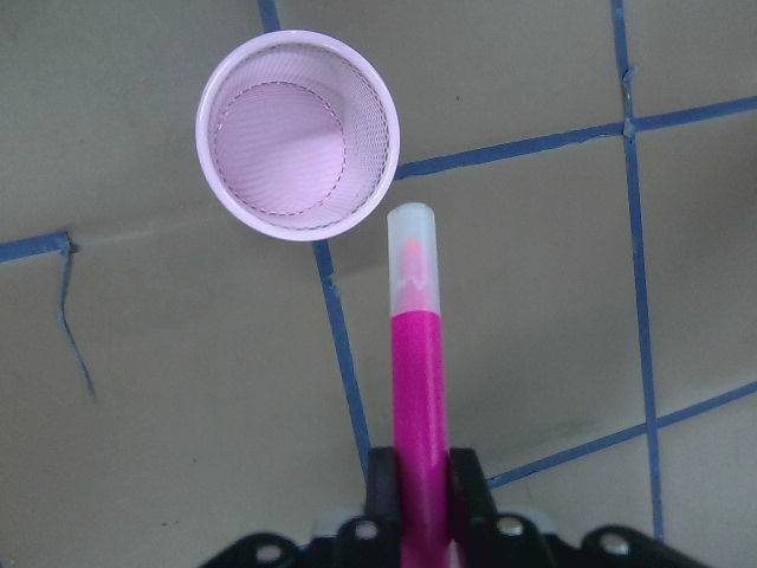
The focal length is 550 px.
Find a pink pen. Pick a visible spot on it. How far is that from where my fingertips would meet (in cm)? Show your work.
Where the fingertips would meet: pixel (421, 482), depth ≈ 16.0 cm
Pink pen: pixel (414, 275), depth ≈ 16.8 cm
Forward = object depth − fingertip depth = 16.8 − 16.0 = 0.8 cm
Right of the fingertips ≈ -0.1 cm
Down from the fingertips ≈ -6.0 cm
Distance = √(forward² + right² + down²) = √(0.8² + (-0.1)² + (-6.0)²) = 6.1 cm
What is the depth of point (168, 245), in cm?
32.9
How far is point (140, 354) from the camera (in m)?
0.336
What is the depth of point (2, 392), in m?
0.318
